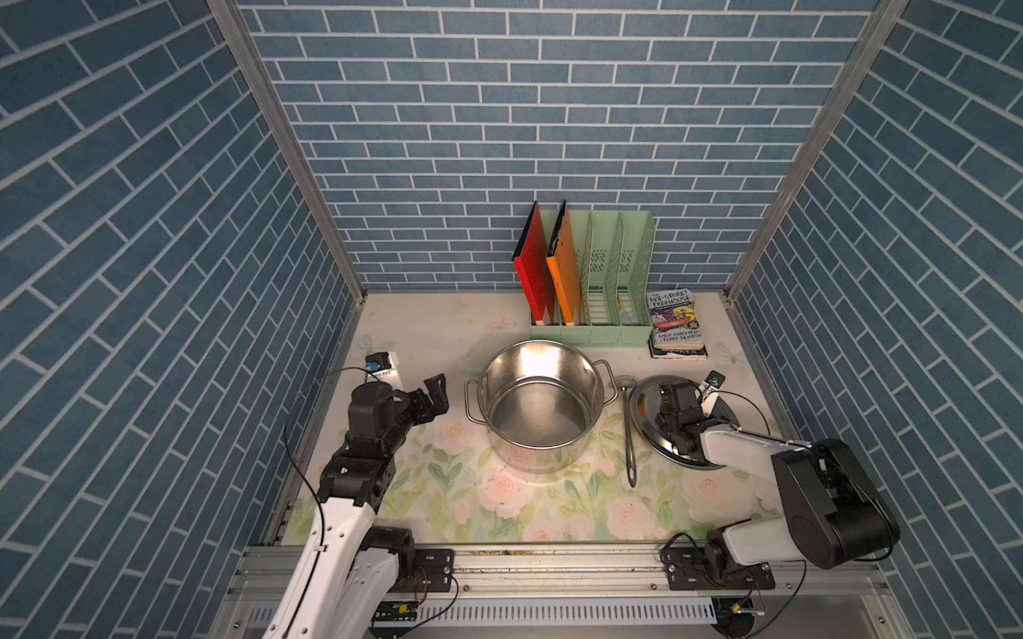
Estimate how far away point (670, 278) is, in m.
1.24
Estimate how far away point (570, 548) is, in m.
0.78
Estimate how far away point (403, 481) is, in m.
0.86
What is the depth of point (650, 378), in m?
1.02
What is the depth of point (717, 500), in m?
0.84
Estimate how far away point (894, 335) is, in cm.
71.8
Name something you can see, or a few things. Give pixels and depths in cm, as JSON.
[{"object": "orange file folder", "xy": [560, 255], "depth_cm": 90.5}, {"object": "red file folder", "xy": [530, 257], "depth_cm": 90.2}, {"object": "treehouse paperback book", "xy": [675, 326], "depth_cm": 108.9}, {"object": "dark book underneath", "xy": [701, 351], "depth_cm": 106.8}]
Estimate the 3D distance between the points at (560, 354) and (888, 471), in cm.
64.6
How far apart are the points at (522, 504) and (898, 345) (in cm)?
77.4
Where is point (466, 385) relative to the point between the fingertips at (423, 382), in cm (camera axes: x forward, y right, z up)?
3.9, 7.9, -1.2
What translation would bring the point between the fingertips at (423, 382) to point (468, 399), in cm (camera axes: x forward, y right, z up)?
1.9, 8.7, -3.6
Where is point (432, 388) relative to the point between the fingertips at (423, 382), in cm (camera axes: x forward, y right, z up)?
-8.8, 4.0, 0.1
